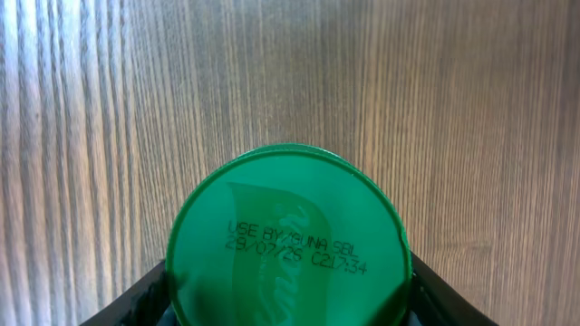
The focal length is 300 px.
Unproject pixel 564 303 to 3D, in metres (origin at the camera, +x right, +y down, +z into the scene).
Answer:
(0.205, 0.105, 0.219)

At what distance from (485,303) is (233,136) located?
0.208 meters

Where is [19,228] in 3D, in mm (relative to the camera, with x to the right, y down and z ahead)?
(-135, 32, 145)

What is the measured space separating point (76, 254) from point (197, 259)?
11.6cm

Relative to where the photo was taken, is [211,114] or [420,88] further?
[420,88]

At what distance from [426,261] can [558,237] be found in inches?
4.18

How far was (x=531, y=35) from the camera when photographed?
18.4 centimetres

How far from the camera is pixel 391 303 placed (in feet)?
0.257

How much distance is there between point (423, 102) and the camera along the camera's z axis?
0.176 meters

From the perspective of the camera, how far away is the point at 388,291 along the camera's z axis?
0.078m

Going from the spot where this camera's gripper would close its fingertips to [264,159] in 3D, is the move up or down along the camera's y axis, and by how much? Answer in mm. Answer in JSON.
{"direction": "up", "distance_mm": 35}

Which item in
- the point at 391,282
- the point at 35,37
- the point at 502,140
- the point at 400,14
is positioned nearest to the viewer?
the point at 391,282

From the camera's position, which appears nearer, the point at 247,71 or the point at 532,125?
the point at 247,71

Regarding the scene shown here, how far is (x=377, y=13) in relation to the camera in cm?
16.4

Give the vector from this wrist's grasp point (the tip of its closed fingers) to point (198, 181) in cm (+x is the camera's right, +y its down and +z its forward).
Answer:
(-4.8, -2.4, 6.2)

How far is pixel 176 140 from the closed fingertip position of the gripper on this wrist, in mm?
94

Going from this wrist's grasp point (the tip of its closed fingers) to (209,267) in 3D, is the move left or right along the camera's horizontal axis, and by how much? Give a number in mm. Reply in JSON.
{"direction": "left", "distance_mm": 20}

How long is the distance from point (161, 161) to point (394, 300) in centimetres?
12.6

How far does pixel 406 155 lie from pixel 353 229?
0.118 metres

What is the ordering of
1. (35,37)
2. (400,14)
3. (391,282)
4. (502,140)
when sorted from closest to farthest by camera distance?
(391,282) → (35,37) → (400,14) → (502,140)

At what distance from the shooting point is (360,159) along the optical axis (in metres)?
0.173

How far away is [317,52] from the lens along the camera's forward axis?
0.160 metres

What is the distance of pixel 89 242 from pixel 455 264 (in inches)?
8.73

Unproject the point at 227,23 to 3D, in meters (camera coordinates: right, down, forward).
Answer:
(-0.032, -0.072, 0.149)

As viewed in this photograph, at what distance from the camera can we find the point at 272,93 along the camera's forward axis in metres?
0.158

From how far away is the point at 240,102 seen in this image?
0.511ft
